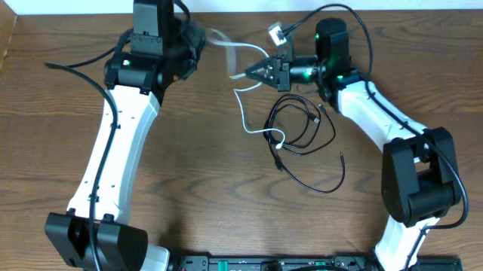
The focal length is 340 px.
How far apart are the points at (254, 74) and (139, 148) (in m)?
0.36
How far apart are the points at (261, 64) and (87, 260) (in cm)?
49.1
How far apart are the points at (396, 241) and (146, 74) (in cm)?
48.9
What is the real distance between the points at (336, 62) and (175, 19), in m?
0.31
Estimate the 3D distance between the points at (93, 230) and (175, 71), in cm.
32.8
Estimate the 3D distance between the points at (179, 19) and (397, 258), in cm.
57.7
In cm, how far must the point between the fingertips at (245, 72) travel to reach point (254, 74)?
2.1
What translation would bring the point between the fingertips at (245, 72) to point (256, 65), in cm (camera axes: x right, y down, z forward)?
2.3, -1.3, -1.6
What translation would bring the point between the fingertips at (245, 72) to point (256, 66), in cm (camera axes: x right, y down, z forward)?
2.4, -1.0, -1.9
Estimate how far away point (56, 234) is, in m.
0.40
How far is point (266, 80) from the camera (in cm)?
75.0
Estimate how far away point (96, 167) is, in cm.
43.0
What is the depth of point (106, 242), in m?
0.40
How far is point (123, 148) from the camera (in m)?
0.44
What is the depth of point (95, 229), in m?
0.47
